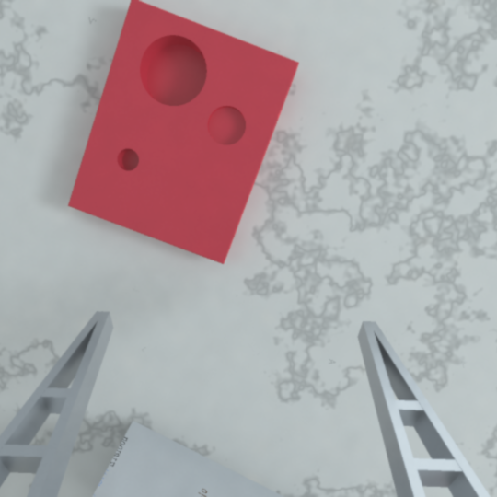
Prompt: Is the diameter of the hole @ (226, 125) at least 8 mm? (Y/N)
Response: Y

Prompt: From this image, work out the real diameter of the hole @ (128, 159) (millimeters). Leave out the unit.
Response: 9

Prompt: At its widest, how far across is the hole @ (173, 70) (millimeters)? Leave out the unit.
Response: 26

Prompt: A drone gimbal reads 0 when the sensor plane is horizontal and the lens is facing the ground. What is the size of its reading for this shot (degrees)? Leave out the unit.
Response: 8

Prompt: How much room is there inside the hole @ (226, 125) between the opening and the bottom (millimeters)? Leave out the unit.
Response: 3

